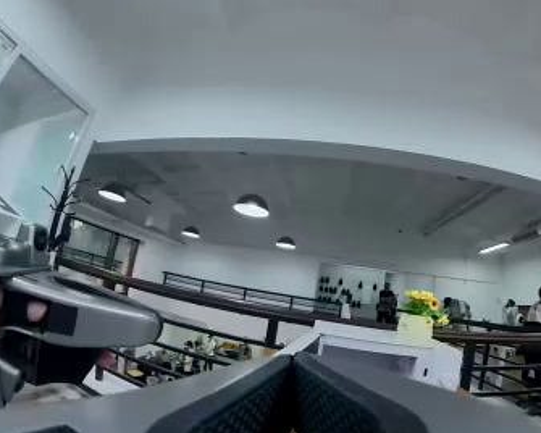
Seen from the camera, of the surface at (138, 96) and the surface at (264, 67) the further one is the surface at (138, 96).
Looking at the surface at (299, 126) and the surface at (131, 63), the camera sits closer to the surface at (299, 126).
From where the picture was taken, the surface at (433, 244) is about 16 ft away.
The Euclidean distance from the surface at (299, 126) to the surface at (138, 96) measures 6 ft.
The photo places the surface at (383, 39) at a depth of 6 ft.
From the viewpoint of this photo, the surface at (84, 105) is 7 ft away.
